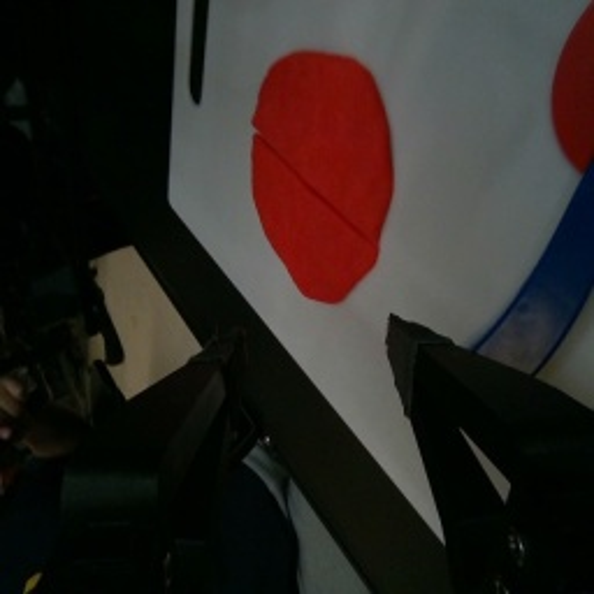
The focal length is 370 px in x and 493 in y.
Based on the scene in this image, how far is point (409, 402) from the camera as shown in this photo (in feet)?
0.41

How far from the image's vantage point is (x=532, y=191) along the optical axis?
0.17m

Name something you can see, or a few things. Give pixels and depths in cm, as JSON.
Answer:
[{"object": "dough", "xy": [323, 177], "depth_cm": 25.2}]

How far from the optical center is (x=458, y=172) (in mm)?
186

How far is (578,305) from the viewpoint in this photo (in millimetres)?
162

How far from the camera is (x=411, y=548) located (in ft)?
0.90

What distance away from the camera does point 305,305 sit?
0.29m

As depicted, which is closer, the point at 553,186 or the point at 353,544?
the point at 553,186

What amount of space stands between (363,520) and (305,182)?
0.21 meters

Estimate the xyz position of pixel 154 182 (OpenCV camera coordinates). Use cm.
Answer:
(-17.2, -10.1, 43.1)

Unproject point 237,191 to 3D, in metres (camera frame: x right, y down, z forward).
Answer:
(-0.054, -0.068, 0.320)

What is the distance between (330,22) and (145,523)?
0.23 m

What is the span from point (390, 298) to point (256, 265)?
5.33 inches

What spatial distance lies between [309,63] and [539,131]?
141 millimetres

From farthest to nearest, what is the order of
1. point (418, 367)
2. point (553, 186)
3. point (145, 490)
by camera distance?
point (553, 186)
point (418, 367)
point (145, 490)

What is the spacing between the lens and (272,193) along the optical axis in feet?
0.95

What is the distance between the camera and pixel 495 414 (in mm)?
78

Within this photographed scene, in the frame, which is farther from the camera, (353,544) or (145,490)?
(353,544)
